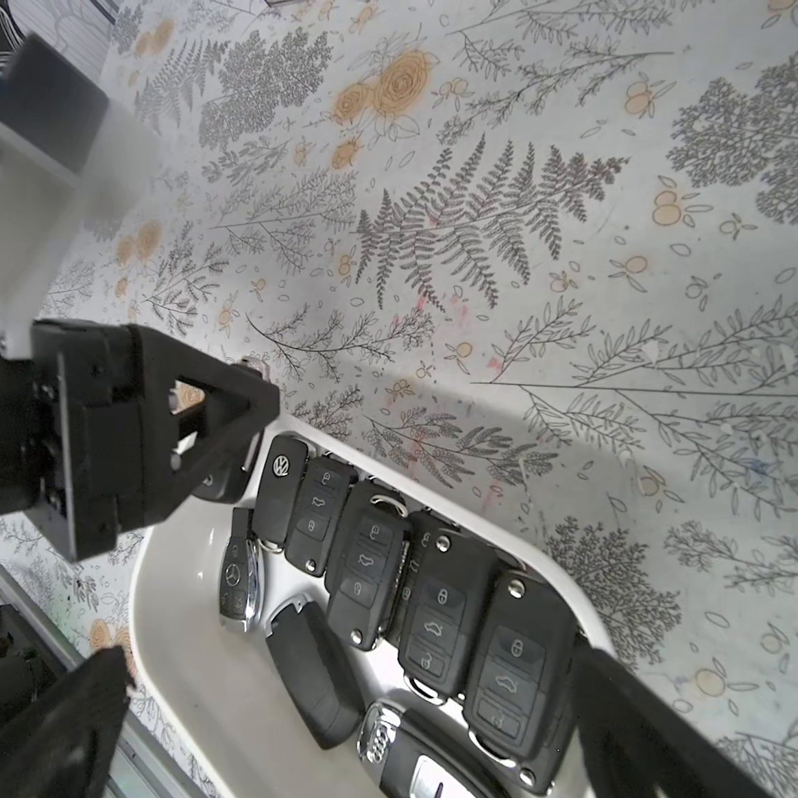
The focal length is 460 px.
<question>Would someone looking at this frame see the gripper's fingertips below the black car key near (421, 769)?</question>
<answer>No.</answer>
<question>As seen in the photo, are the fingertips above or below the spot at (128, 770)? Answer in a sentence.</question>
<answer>The fingertips appear above the spot at (128, 770) in the photo.</answer>
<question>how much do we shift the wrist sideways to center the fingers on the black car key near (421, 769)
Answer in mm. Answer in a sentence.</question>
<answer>The lateral move that lines the hand up with the black car key near (421, 769) is 34 millimeters right.</answer>
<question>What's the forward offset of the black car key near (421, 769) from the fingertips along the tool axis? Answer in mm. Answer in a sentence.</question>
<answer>In the gripper's forward direction, the gap from the tips to the black car key near (421, 769) measures 63 millimeters.</answer>
